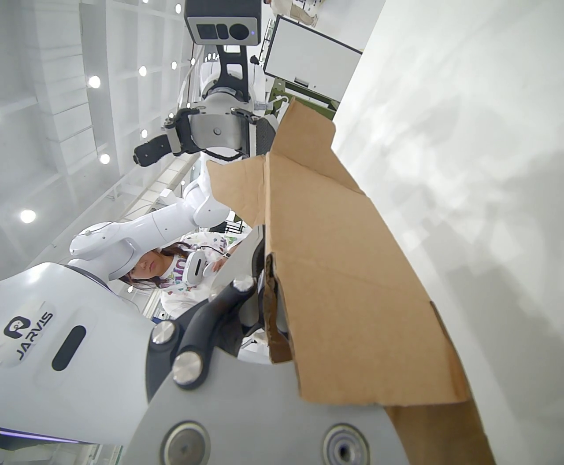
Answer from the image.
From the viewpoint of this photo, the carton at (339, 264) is 7.8 cm away.
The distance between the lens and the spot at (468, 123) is 18.2 cm.
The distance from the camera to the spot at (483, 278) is 14.5 cm.
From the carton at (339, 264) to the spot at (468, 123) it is 21.5 cm.
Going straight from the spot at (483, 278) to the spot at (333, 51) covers 149.0 cm.
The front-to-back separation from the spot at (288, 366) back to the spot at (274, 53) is 120.9 cm.
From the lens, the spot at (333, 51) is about 118.9 cm away.
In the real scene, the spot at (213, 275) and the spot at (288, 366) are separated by 96.3 cm, point to point.
